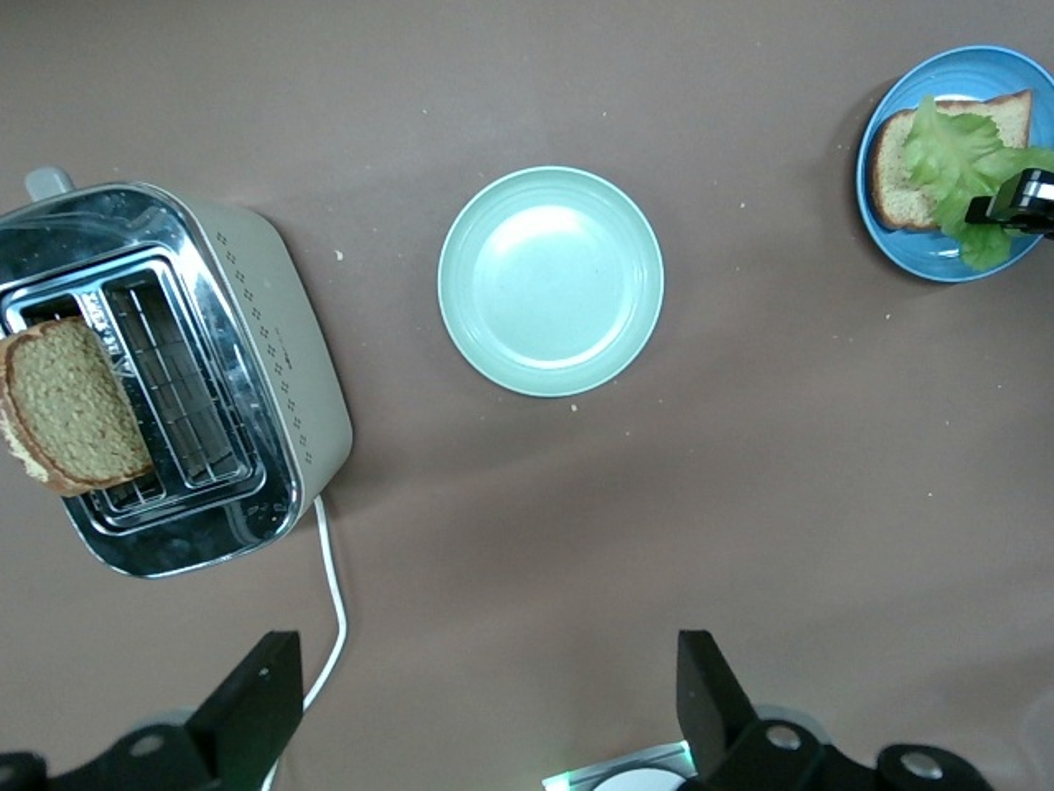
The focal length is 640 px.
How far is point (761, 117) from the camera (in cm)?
56.5
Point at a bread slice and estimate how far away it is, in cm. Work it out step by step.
Position in the image: (68, 419)
Edge pixels: (28, 330), (94, 488)
Size in the image = √((94 − 28)² + (488 − 330)²) = 171 px
Actual size ≈ 10.0 cm
Distance from the camera = focal length × actual size ÷ size in the image = 640 × 10.0 ÷ 171 = 37.4 cm
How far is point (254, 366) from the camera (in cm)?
40.7
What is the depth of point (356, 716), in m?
0.660
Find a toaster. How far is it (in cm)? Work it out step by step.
Position in the image: (188, 289)
Edge pixels: (107, 185), (242, 553)
Size in the image = √((242 − 107)² + (553 − 185)²) = 392 px
Actual size ≈ 24.4 cm
Distance from the camera = focal length × actual size ÷ size in the image = 640 × 24.4 ÷ 392 = 39.8 cm
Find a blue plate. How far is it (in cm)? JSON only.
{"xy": [972, 73], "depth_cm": 56.0}
